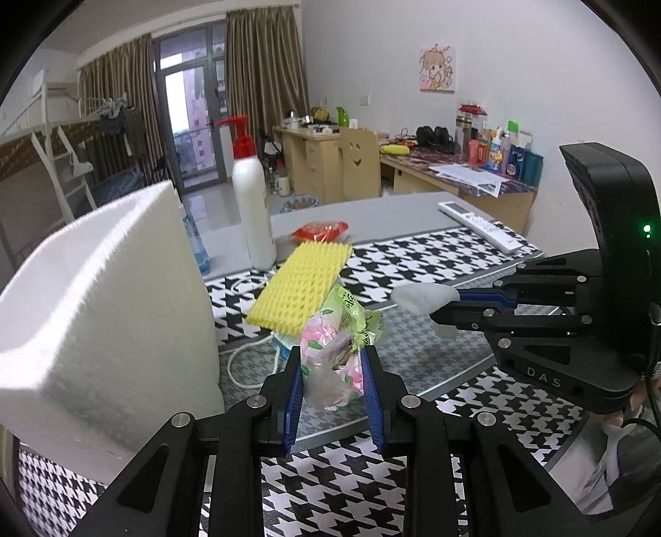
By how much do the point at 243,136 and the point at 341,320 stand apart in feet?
0.805

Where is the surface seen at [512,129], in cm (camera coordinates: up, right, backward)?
(69.2, 78.1, -74.3)

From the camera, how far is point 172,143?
102.42 inches

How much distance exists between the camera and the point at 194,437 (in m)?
0.060

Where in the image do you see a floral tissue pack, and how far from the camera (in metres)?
(337, 351), 0.107 metres

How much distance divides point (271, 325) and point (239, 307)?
0.300ft

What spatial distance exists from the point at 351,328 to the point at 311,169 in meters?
1.978

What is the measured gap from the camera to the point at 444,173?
71.2cm

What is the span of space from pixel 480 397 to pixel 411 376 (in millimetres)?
68

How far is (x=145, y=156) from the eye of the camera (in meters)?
2.378

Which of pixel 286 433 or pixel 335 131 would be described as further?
pixel 335 131

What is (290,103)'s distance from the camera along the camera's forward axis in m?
2.817

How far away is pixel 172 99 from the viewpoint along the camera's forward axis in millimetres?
2247

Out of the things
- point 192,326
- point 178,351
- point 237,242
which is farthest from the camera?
point 237,242

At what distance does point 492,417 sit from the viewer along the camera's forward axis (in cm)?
6.3

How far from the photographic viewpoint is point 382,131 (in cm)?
169.6

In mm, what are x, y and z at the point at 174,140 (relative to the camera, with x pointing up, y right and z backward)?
(2081, -2250, -2633)

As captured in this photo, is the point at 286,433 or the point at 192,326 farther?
the point at 192,326
